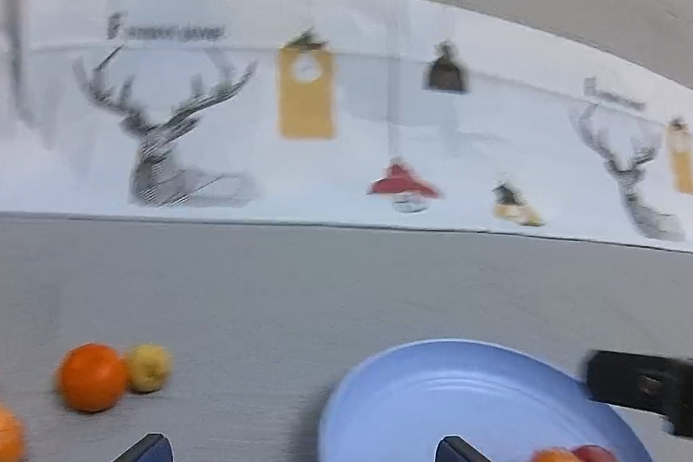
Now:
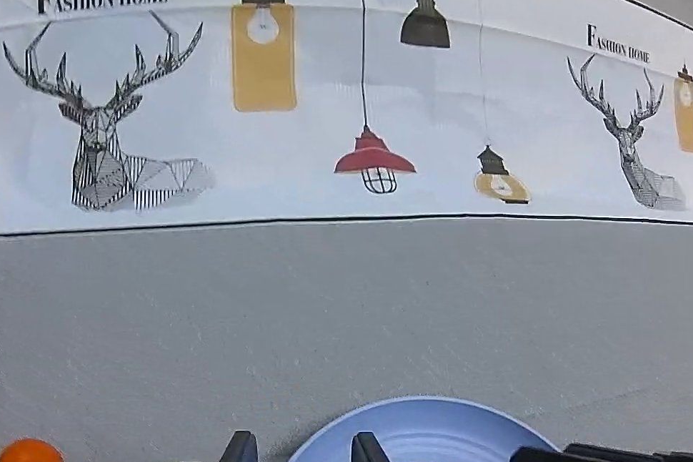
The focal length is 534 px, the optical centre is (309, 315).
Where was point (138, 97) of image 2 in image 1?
[194, 119]
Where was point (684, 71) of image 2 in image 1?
[677, 120]
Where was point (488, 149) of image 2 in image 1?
[505, 184]
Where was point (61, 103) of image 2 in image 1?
[123, 119]
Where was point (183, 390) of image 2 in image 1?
[239, 337]
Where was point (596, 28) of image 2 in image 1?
[594, 81]
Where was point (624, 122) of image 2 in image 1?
[624, 165]
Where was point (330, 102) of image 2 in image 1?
[363, 136]
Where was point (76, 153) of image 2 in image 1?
[135, 162]
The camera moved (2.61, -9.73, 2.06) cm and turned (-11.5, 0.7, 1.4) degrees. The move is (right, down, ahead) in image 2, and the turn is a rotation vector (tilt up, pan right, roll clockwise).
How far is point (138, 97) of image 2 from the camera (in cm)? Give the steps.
In image 1: (194, 119)
Lens distortion: too large to triangulate
Depth ≈ 44.0 cm
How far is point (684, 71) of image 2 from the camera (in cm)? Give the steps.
In image 1: (677, 120)
Lens distortion: too large to triangulate
Depth ≈ 57.5 cm
